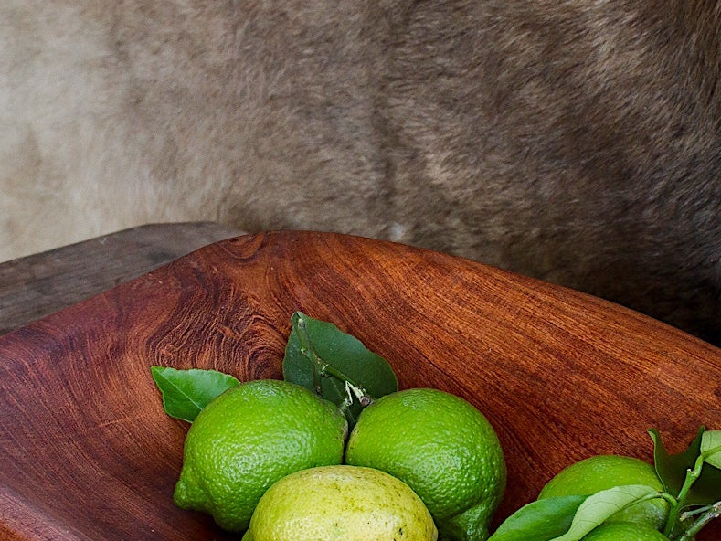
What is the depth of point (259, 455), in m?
1.831
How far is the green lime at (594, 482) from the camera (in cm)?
180.5
